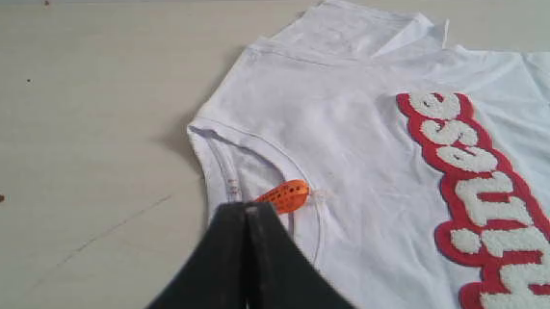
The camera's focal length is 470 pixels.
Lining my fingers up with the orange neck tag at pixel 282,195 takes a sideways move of 2.8 cm right.
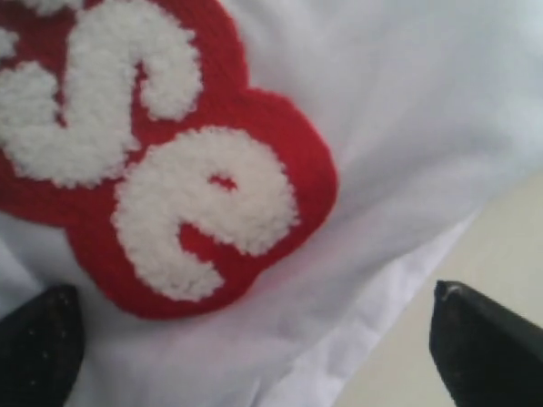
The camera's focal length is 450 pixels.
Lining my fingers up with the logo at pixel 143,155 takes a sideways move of 2.8 cm left.
